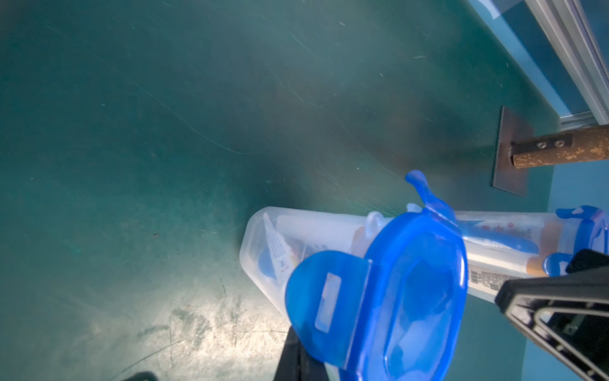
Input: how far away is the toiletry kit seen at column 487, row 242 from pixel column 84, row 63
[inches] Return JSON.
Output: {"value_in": 16.7}
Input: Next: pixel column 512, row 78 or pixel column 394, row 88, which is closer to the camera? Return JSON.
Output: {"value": "pixel column 394, row 88"}
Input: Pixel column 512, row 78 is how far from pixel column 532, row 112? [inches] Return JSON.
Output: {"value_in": 4.3}
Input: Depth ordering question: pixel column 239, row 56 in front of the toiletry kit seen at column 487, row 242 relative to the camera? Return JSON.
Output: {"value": true}
